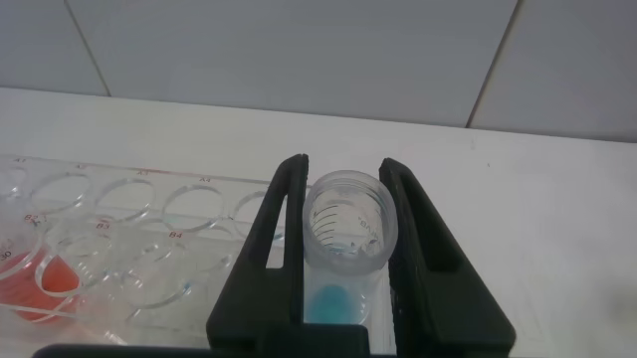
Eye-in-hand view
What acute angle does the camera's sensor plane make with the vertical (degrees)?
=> Roughly 44 deg.
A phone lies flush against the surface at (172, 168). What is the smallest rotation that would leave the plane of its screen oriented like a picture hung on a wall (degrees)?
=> Roughly 90 deg.
